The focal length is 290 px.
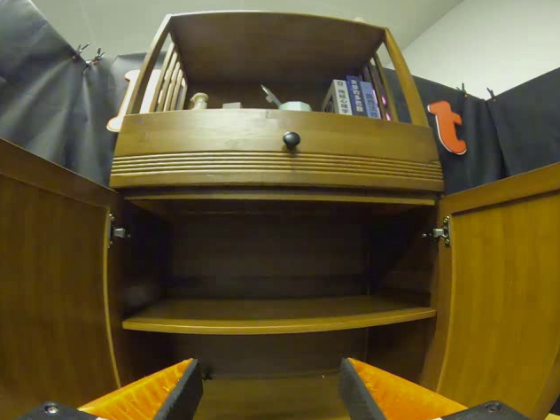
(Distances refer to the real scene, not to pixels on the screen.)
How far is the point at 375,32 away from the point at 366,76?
168mm

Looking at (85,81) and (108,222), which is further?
(85,81)

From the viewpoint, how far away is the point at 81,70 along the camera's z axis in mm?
689

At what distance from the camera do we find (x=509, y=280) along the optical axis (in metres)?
0.331

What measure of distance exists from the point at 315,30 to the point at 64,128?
76.3 cm

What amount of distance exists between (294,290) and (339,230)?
8.93 inches

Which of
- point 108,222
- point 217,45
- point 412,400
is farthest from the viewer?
point 217,45

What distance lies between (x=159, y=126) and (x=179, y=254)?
45.2 cm

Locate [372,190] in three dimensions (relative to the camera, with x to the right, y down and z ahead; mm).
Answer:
(147, -38, 433)

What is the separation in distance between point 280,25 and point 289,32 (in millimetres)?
32

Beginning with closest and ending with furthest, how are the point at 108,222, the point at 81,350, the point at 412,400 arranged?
the point at 412,400
the point at 81,350
the point at 108,222

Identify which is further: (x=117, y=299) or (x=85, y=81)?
(x=85, y=81)

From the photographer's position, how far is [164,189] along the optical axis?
0.389 meters

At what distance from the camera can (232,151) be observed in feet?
1.317

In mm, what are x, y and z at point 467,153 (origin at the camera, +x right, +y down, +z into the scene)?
(817, -301, 1026)

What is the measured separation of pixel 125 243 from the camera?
417mm

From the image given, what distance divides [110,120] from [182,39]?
1.270 feet

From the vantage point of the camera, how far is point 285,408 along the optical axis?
1.647 feet

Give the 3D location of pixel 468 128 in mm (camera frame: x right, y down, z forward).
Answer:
(858, -449, 1044)

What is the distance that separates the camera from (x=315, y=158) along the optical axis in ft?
1.363

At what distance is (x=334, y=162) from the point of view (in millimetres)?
417

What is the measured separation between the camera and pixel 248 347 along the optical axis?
2.334ft

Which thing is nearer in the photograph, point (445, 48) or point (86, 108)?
point (86, 108)
